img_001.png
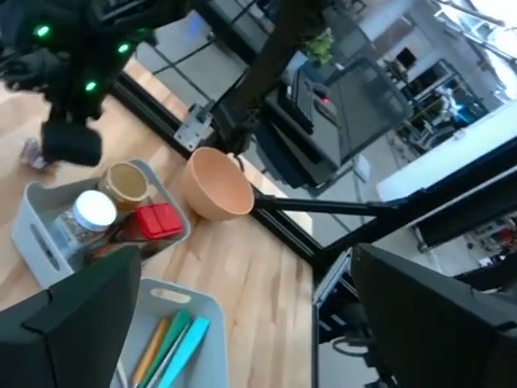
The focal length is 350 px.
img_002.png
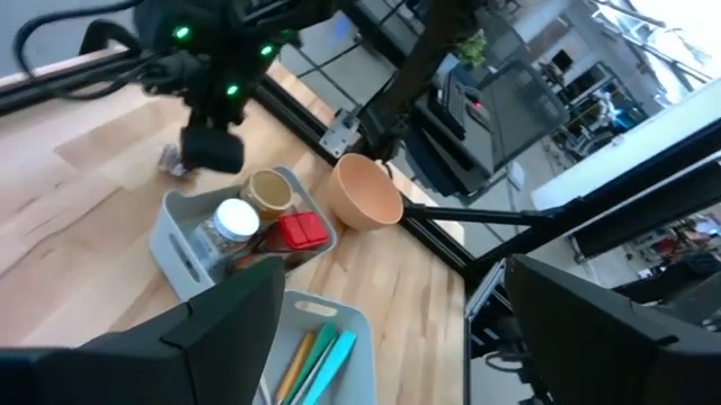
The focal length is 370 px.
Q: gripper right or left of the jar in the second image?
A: right
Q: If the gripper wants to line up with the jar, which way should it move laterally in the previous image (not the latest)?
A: left
